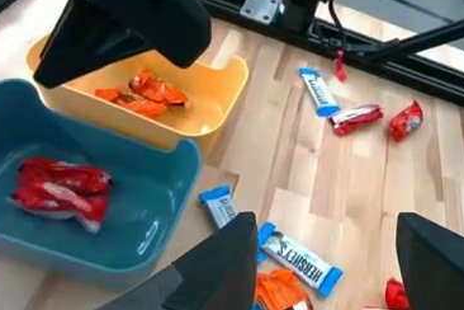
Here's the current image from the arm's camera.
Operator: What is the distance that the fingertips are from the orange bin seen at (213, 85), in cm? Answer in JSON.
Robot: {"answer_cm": 42.8}
